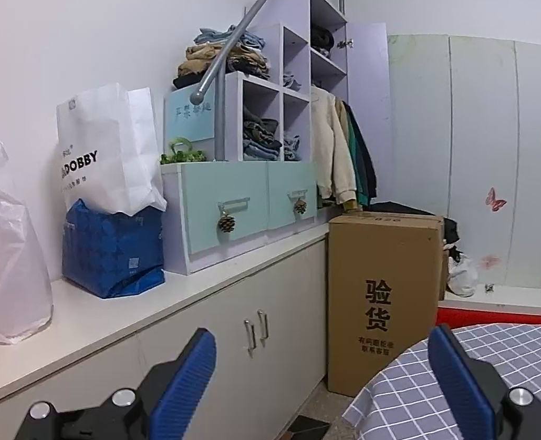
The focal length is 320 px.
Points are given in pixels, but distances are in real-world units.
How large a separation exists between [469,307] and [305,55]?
4.804 feet

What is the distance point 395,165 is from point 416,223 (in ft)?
2.393

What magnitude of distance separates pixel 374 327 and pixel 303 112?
3.231ft

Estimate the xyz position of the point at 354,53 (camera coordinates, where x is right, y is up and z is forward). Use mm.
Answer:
(469, 1011, 1723)

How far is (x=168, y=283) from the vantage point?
79.8 cm

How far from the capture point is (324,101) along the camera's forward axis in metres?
1.432

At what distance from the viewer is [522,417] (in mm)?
49

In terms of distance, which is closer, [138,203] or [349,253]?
[138,203]

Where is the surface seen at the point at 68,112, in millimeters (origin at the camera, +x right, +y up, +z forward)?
(-525, 279, 678)

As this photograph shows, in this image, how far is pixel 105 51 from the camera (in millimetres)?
887

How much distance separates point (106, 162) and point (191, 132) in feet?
1.487

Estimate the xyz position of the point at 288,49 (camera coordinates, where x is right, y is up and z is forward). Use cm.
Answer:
(5.7, 81.5, 139.3)

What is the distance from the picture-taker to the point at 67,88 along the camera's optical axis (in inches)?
31.58

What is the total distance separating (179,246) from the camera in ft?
2.781

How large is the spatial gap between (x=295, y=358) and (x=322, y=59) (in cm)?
141.1

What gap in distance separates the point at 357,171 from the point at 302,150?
283 mm

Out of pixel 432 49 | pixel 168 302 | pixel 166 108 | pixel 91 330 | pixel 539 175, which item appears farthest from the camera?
pixel 432 49

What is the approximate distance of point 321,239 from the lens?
4.255 feet

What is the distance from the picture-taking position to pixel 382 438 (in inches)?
12.83

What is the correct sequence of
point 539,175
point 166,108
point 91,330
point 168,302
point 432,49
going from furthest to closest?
point 432,49 > point 539,175 > point 166,108 > point 168,302 > point 91,330

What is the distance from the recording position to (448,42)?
1490 millimetres

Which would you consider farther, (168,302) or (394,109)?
(394,109)
